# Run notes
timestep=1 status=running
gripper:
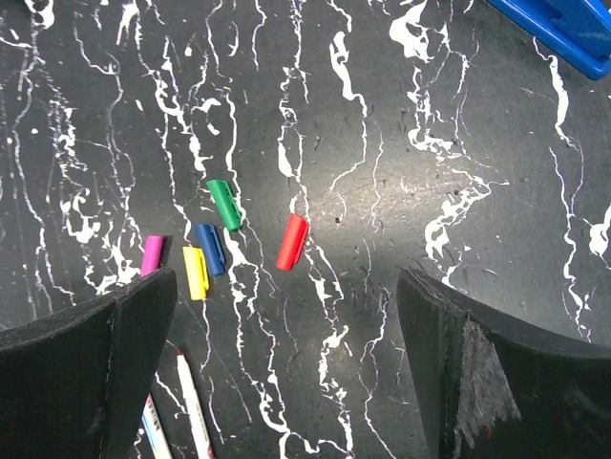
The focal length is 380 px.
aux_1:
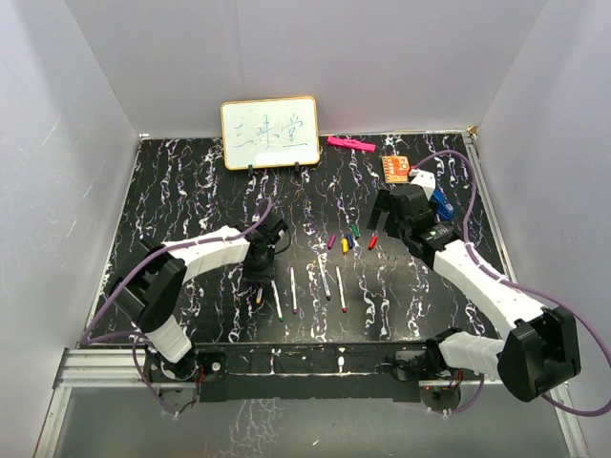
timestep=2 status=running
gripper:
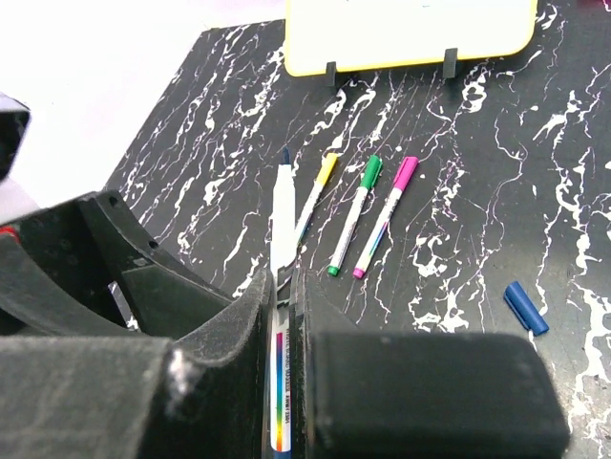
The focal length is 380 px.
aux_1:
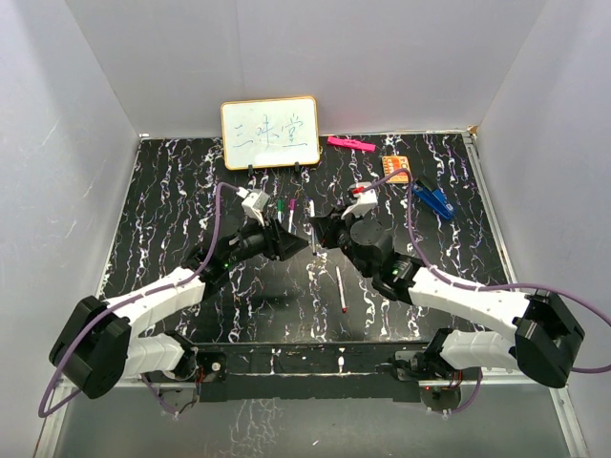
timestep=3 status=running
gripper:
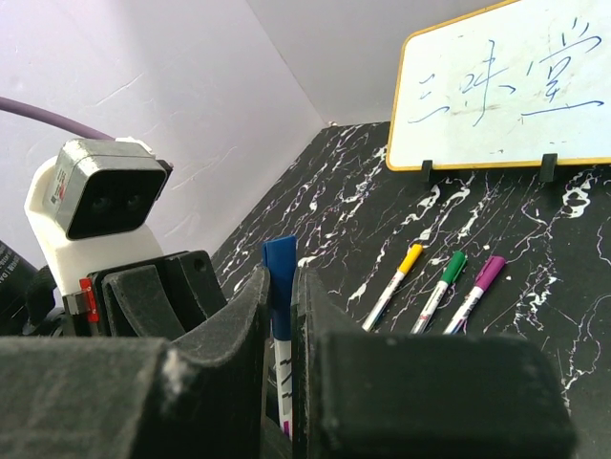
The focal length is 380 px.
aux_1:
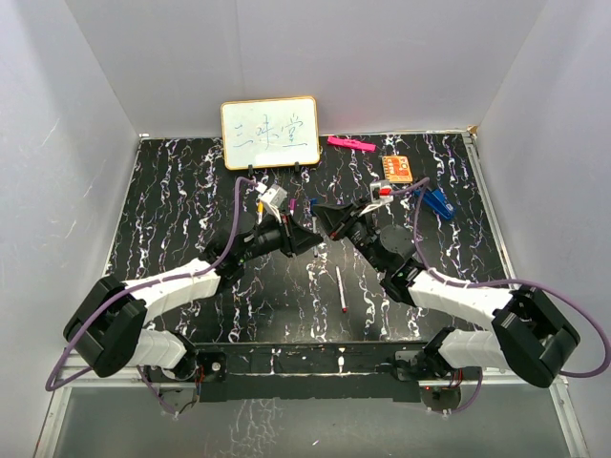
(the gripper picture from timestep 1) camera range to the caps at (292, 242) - 11 inches
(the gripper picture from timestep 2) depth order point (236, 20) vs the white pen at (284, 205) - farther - point (236, 20)
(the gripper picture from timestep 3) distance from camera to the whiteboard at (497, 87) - 18 inches
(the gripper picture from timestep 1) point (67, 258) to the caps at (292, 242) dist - 8 inches
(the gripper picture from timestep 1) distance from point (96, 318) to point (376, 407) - 9 inches
